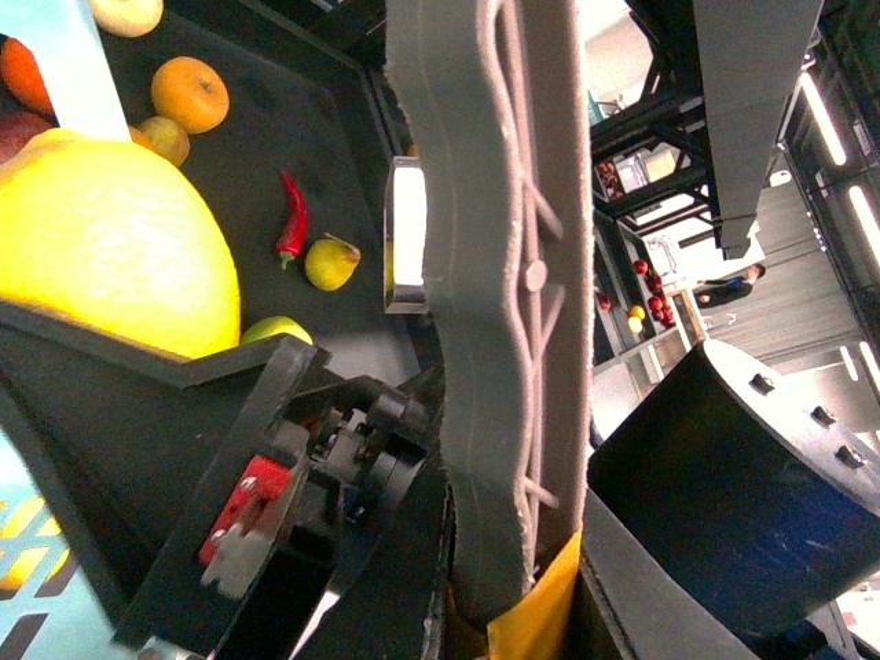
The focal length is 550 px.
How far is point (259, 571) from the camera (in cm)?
9.5
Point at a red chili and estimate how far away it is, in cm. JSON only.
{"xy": [299, 220], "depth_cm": 74.9}
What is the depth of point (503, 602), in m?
0.065
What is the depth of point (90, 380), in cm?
11.2
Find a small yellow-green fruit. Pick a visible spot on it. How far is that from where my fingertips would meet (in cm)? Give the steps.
Where the fingertips would meet: pixel (487, 451), depth: about 10.2 cm
Small yellow-green fruit: pixel (330, 261), depth: about 73.5 cm
Forward = object depth - fingertip depth = 73.5 - 10.2 = 63.3 cm
Right of the fingertips: about -15.4 cm
Down from the fingertips: about -12.0 cm
Straight-line distance = sqrt(forward^2 + right^2 + down^2) = sqrt(63.3^2 + (-15.4)^2 + (-12.0)^2) = 66.2 cm
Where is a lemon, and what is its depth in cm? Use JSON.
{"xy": [110, 248], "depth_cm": 11.9}
